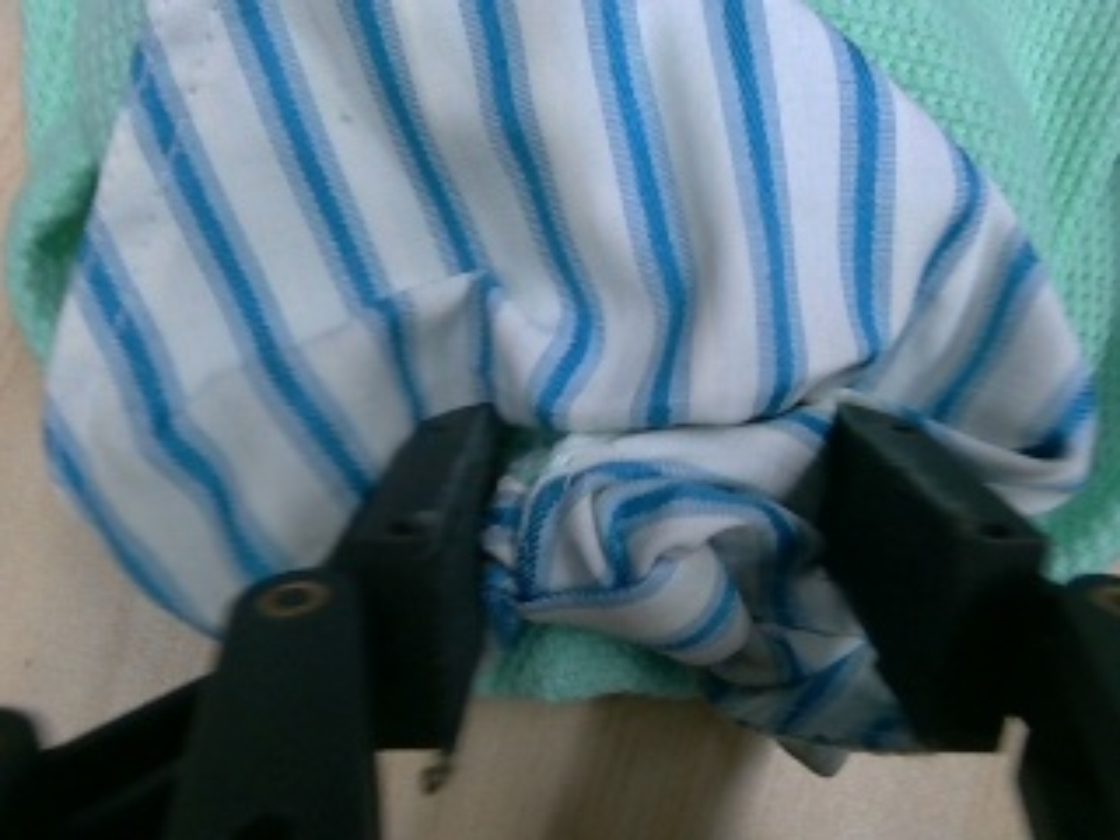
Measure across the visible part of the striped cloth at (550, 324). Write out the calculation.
Physical span ≈ 11.5 cm
Edge pixels: (85, 237), (1093, 427)
Span in pixels = √((1093 − 85)² + (427 − 237)²) = 1026 px
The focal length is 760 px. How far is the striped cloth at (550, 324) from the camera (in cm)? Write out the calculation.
Depth = focal length × physical span / span in pixels = 760 × 11.5 / 1026 = 8.5 cm
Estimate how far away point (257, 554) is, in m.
0.089
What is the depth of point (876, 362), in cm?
8.8
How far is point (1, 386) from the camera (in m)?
0.108
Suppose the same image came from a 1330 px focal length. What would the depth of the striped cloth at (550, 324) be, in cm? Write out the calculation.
Depth = focal length × physical span / span in pixels = 1330 × 11.5 / 1026 = 14.9 cm
